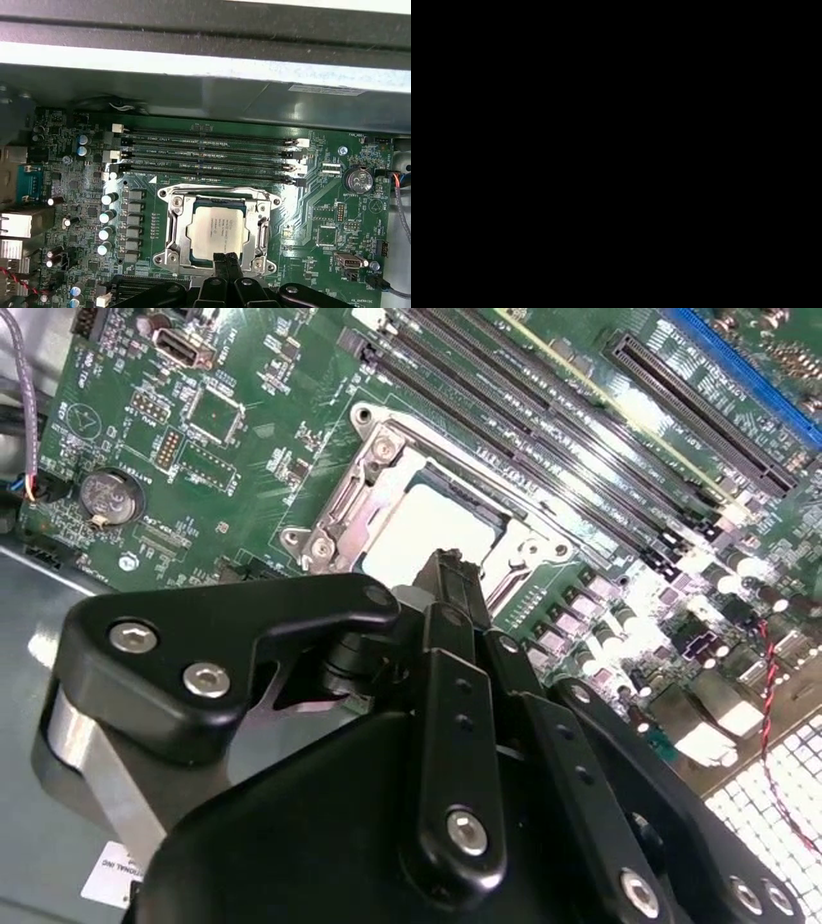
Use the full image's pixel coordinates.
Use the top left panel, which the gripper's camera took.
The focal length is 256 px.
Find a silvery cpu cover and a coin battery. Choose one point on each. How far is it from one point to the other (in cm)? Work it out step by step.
Silvery cpu cover: at (263, 226), depth ≈ 20.6 cm
Coin battery: at (359, 180), depth ≈ 20.6 cm
Gap in the image plane ≈ 8.7 cm
Depth gap = 20.6 - 20.6 = 0.0 cm
Distance = √(gap in the image plane² + depth gap²) = √(8.7² + 0.0²) = 8.7 cm
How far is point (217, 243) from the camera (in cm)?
20.4
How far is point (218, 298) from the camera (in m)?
0.096
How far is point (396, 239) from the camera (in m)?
0.226
